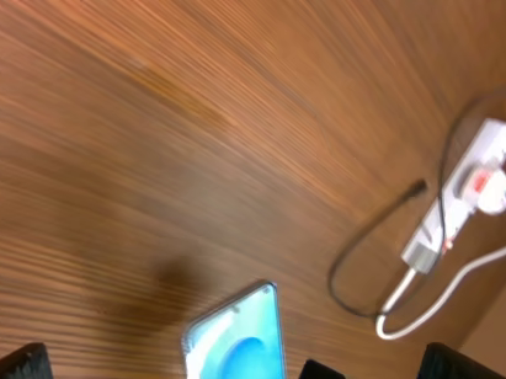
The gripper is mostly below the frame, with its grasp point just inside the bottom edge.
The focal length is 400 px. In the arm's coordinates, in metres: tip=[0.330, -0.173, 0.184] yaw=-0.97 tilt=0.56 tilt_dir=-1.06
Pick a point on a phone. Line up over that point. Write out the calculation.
Phone: pixel (233, 350)
Spot straight below the gripper: (66, 141)
Gap right in the image ≈ 0.049 m
Gap up in the image ≈ -0.095 m
Image right, in the arm's axes = (cos(yaw), sin(yaw)) = (cos(-0.97), sin(-0.97)) = (0.565, -0.825)
Image up, in the arm's axes = (-sin(yaw), cos(yaw)) = (0.825, 0.565)
Move = gap right × image right + gap up × image up = 0.049 × (0.565, -0.825) + (-0.095) × (0.825, 0.565) = (-0.051, -0.094) m
Target = tip + move = (0.330, -0.173) + (-0.051, -0.094) = (0.279, -0.267) m
Distance to move = √((-0.051)² + (-0.094)²) = 0.107 m
Lined up to begin with (within 0.02 m)? 0.107 ≥ 0.02, so no
